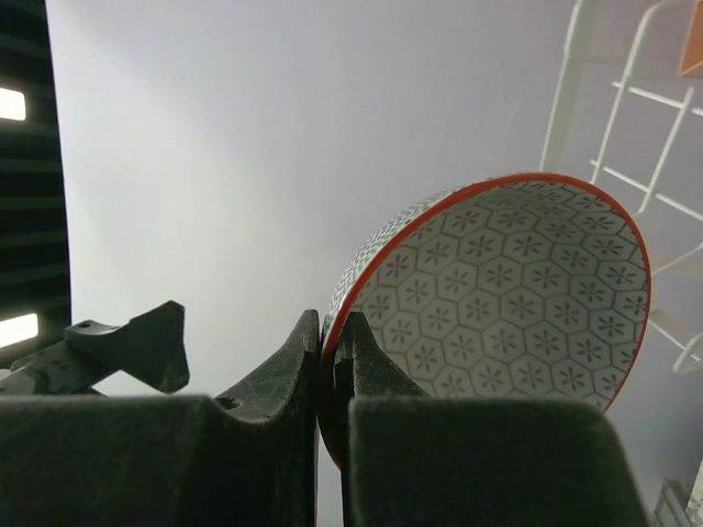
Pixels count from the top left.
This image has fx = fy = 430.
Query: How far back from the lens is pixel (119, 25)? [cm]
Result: Around 57.3 cm
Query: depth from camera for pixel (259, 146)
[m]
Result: Around 0.550 m
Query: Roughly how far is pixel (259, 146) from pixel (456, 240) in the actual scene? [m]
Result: Around 0.438 m
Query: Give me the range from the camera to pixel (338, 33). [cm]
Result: Around 49.3 cm
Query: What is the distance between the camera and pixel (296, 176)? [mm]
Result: Around 545 mm
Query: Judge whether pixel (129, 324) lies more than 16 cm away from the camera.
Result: Yep
